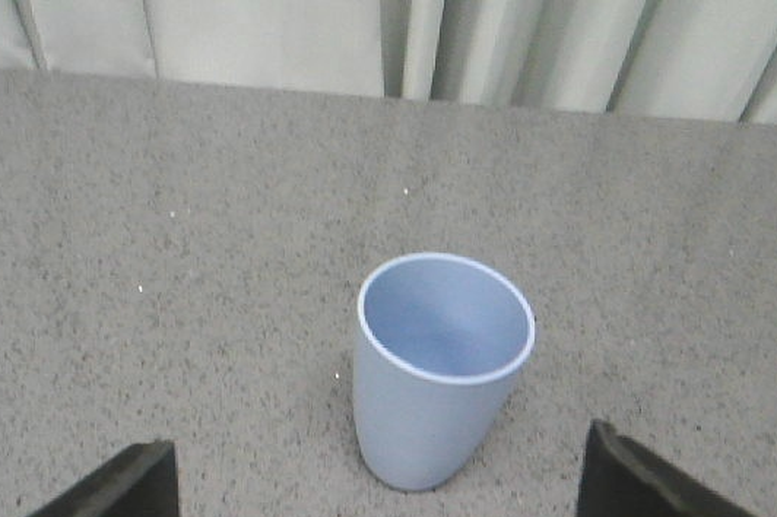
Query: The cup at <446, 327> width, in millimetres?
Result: 73 millimetres, roughly.
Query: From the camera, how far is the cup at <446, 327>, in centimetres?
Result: I'd say 36.3 centimetres.
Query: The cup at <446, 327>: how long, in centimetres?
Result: close to 11.3 centimetres
